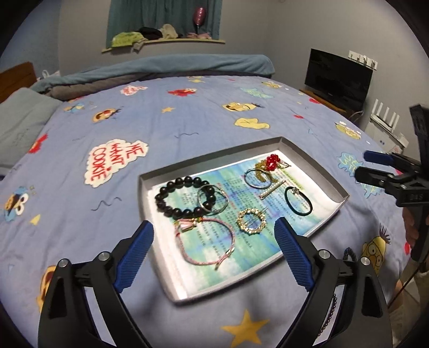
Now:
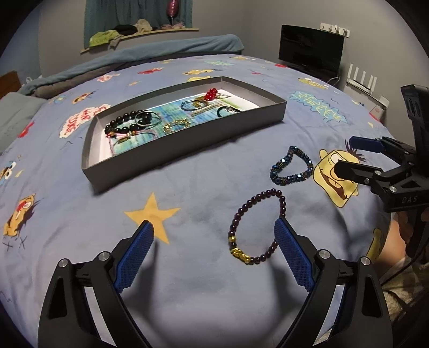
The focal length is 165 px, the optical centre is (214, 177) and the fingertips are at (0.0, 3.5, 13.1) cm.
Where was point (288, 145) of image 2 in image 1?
[345, 247]
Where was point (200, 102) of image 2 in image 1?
[263, 172]
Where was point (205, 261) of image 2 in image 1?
out of view
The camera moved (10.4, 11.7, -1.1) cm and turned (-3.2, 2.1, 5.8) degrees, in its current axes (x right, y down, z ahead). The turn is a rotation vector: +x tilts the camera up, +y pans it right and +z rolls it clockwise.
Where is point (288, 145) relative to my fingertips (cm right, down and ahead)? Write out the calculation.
Match in image 1: (345, 247)
Lens distortion: too large to triangulate
Depth ≈ 20.2 cm
Right of the camera ≈ 9.8 cm
Down from the camera ≈ -4.2 cm
Offset = (right, down, depth) - fingertips = (9.8, -4.2, 20.2) - (0.0, 3.5, 13.1) = (9.8, -7.7, 7.1) cm
Is that point where the fingertips would close? no
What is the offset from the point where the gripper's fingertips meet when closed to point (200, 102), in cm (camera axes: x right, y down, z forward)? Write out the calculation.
Match in image 1: (263, 172)
Lens distortion: too large to triangulate
Depth ≈ 30.6 cm
Right of the camera ≈ -2.7 cm
Down from the camera ≈ -15.0 cm
Offset = (right, down, depth) - fingertips = (-2.7, -15.0, 30.6) - (0.0, 3.5, 13.1) = (-2.7, -18.5, 17.5) cm
Is that point where the fingertips would close? no
